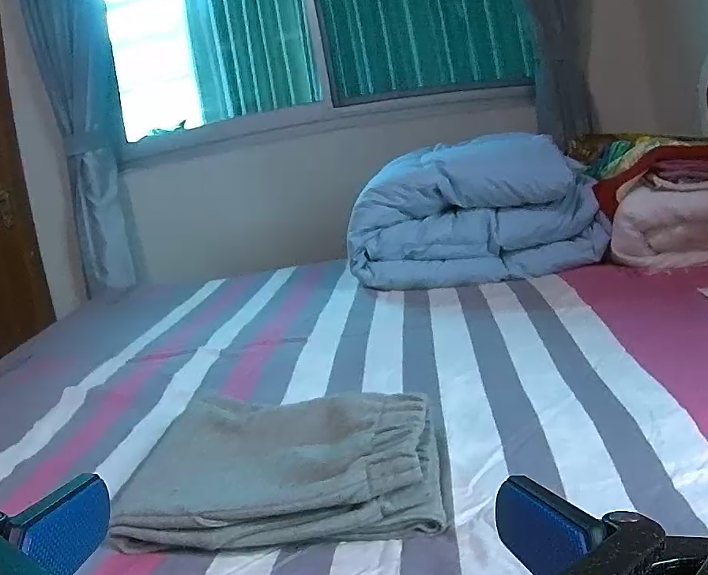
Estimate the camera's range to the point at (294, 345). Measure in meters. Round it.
1.02 meters
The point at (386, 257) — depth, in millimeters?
1280 millimeters
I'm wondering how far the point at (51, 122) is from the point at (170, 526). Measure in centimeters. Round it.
210 centimeters
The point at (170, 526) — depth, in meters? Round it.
0.50 meters
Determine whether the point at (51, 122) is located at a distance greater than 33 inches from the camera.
yes
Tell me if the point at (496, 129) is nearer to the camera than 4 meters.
yes
